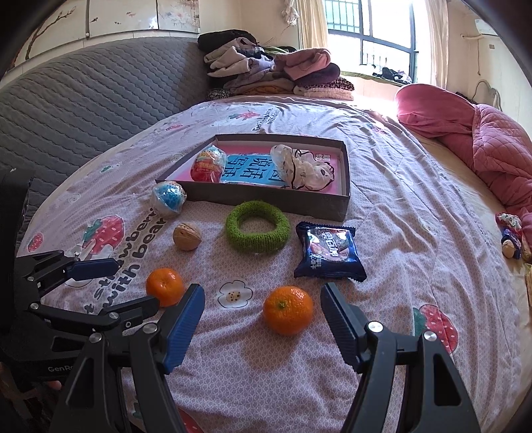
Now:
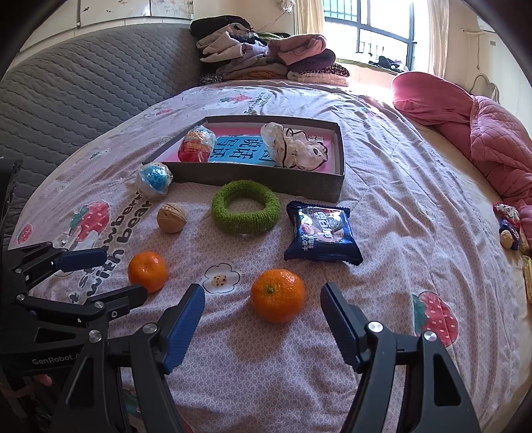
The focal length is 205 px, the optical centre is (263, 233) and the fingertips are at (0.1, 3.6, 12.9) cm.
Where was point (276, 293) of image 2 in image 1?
[287, 308]
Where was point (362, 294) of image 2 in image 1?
[365, 308]
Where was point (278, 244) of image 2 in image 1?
[288, 263]
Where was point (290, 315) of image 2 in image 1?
[299, 328]
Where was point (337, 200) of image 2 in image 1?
[344, 219]
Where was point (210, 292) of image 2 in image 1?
[224, 307]
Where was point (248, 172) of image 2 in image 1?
[259, 192]
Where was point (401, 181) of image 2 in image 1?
[405, 197]
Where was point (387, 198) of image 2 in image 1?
[390, 216]
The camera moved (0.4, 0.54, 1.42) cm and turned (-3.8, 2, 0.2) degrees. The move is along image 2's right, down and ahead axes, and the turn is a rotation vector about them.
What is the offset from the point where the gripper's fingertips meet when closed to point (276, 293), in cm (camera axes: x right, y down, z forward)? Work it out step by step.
In image 1: (287, 308)
Lens distortion: small
Corrected for the turn = (287, 308) rotated by (3.8, -2, -0.2) degrees = (280, 293)
Parallax in x = 280 - 276 = 4 px, too small to triangulate
Depth ~ 13.5 cm
Right of the camera ~ 0.8 cm
Down from the camera ~ 4.1 cm
Offset = (right, down, depth) - fingertips = (0.8, 4.1, 13.5) - (0.1, 3.6, 12.9) = (0.7, 0.5, 0.6) cm
Is that point where the fingertips would close? yes
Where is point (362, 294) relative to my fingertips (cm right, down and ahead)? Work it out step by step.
In image 1: (365, 308)
Lens distortion: too large to triangulate
Depth ~ 15.2 cm
Right of the camera ~ 8.2 cm
Down from the camera ~ 5.1 cm
Offset = (right, down, depth) - fingertips = (8.2, 5.1, 15.2) - (0.1, 3.6, 12.9) = (8.1, 1.5, 2.3) cm
Is that point where the fingertips would close? no
